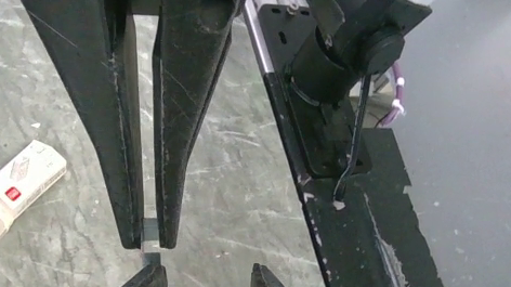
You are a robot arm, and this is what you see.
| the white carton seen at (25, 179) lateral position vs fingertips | 13.7 cm left |
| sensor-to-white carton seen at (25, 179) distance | 32.8 cm |
